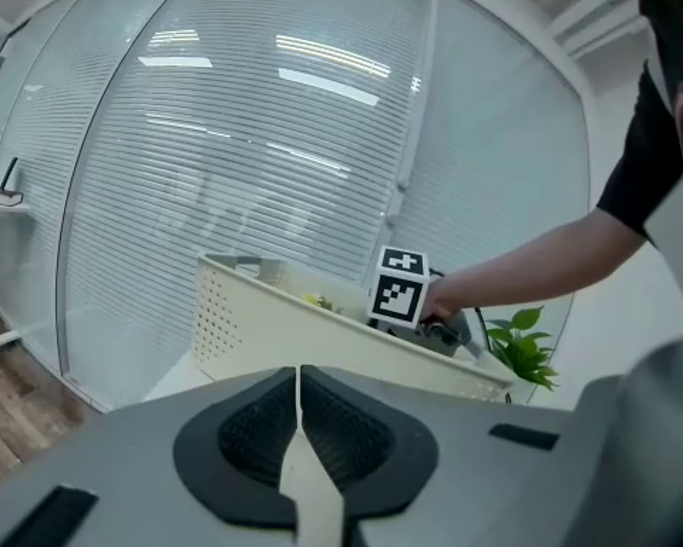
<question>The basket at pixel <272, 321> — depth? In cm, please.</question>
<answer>About 18.3 centimeters.</answer>
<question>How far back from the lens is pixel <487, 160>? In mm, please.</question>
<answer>About 626 millimeters from the camera.</answer>
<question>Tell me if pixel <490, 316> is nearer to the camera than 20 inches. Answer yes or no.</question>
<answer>No.</answer>
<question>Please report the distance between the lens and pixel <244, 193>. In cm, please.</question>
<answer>Depth: 49.6 centimeters.</answer>
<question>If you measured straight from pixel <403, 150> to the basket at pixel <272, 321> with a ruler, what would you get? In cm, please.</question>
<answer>Looks like 59.6 centimeters.</answer>
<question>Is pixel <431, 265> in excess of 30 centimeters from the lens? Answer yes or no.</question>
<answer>Yes.</answer>
